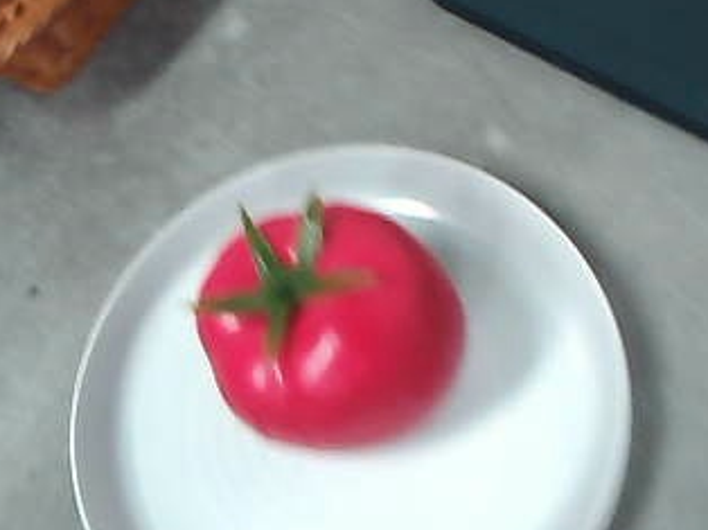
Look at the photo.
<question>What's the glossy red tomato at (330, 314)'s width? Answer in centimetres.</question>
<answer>approx. 7.9 cm</answer>
